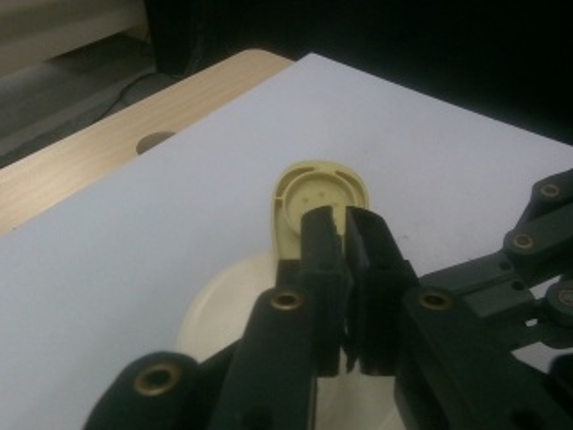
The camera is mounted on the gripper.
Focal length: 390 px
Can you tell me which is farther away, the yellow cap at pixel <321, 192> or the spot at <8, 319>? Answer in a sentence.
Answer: Comparing how far the yellow cap at pixel <321, 192> and the spot at <8, 319> are from the camera, the farther is the spot at <8, 319>.
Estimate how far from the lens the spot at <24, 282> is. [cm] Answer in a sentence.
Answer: Relative to the camera, the spot at <24, 282> sits at a depth of 26.4 cm.
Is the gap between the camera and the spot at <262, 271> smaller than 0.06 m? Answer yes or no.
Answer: No.
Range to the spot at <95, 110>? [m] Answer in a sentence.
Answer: Relative to the camera, the spot at <95, 110> sits at a depth of 1.585 m.
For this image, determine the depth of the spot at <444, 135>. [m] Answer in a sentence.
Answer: The camera is separated from the spot at <444, 135> by 0.404 m.
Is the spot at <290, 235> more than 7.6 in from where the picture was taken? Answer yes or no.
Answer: No.
